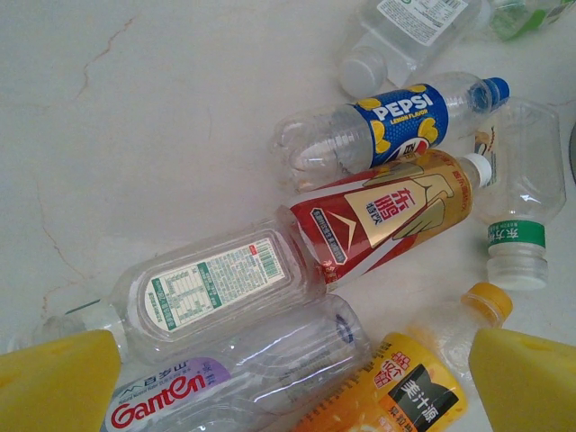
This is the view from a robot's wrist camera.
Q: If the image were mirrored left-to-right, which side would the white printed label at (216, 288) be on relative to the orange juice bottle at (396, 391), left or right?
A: right
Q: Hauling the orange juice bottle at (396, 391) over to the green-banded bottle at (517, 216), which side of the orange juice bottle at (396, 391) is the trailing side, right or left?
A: left
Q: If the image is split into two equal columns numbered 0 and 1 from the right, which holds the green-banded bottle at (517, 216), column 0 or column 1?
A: column 0
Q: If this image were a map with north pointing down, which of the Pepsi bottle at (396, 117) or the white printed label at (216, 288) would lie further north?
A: the white printed label
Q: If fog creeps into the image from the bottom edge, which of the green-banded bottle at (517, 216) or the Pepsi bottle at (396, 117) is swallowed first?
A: the green-banded bottle
